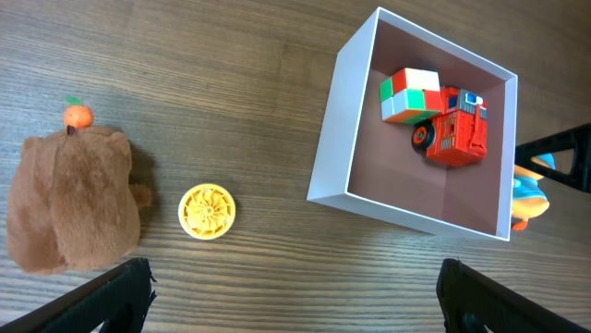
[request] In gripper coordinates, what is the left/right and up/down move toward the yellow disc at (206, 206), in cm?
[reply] 8.1 cm to the left and 8.0 cm down
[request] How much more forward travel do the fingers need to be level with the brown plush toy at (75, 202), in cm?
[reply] 9.4 cm
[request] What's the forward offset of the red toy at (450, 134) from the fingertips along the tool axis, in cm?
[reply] 25.2 cm
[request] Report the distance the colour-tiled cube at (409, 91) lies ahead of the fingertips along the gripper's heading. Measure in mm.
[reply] 273 mm
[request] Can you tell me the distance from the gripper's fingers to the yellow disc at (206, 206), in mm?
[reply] 195 mm
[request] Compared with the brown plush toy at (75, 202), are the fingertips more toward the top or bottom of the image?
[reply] Bottom
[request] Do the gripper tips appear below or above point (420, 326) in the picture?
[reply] Above
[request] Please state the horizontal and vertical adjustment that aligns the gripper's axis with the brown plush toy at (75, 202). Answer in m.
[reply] 0.145 m to the left and 0.034 m down
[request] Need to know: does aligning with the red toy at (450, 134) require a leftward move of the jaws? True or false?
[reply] False
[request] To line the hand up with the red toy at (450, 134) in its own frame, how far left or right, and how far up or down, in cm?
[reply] 17.5 cm to the right and 4.4 cm down
